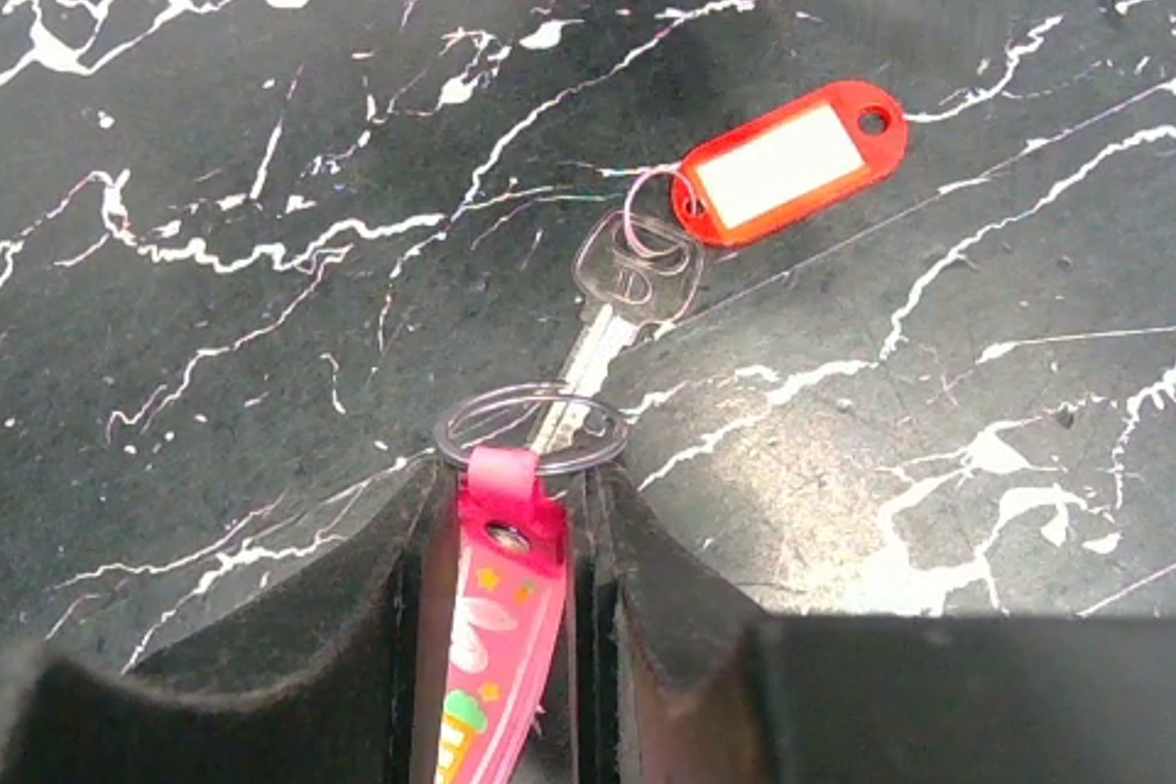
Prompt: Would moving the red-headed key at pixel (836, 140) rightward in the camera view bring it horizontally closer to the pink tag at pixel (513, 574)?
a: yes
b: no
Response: b

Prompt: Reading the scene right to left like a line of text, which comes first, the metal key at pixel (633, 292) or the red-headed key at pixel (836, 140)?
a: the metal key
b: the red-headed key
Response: b

